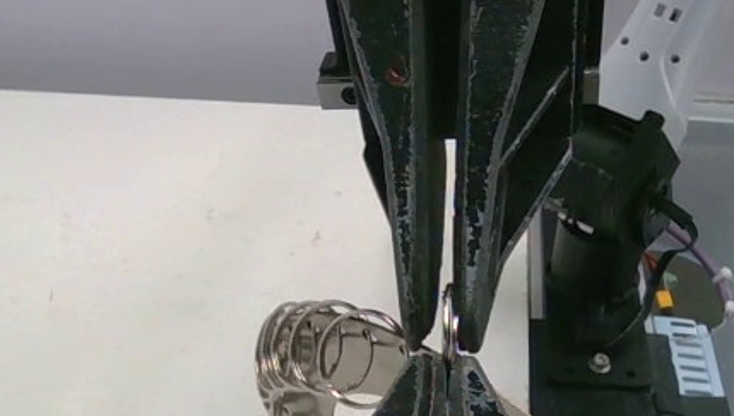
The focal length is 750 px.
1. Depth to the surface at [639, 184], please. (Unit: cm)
42
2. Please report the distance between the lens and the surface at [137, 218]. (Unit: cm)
59
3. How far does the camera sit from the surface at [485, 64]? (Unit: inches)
5
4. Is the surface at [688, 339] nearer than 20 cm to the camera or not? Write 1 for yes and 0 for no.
0
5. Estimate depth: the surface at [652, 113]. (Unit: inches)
16
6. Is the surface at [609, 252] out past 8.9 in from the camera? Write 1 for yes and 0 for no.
1
